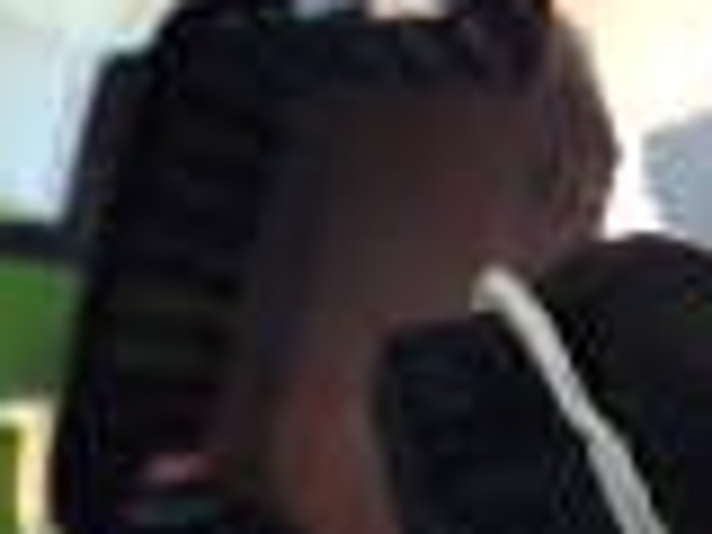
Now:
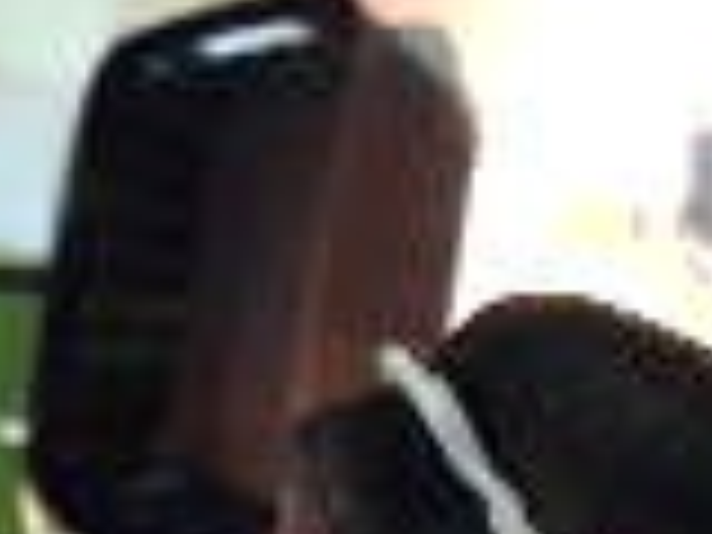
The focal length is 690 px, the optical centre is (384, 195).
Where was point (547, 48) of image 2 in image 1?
[704, 57]
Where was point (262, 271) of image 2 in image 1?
[339, 274]
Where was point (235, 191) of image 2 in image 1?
[309, 179]
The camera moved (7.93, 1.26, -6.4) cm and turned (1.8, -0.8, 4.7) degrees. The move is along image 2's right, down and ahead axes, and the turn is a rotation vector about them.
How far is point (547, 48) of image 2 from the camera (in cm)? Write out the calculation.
Same point in image 1: (704, 57)
Lens distortion: too large to triangulate
Depth ≈ 44.3 cm
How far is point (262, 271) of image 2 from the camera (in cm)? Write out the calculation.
Same point in image 1: (339, 274)
Lens distortion: small
With the camera's turn undone = (339, 274) rotated by (-1.8, 0.8, -4.7) degrees = (356, 299)
Shift in x = 356 − 262 = 94 px
Pixels from centre = 356 − 384 = -28 px
Depth = (focal length × move right − pixels from centre × move ahead) / shift = (690 × 7.93 − (-28) × (-6.4)) / 94 = (5471.7 − 179.2) / 94 = 5292.5 / 94 = 56.3 cm
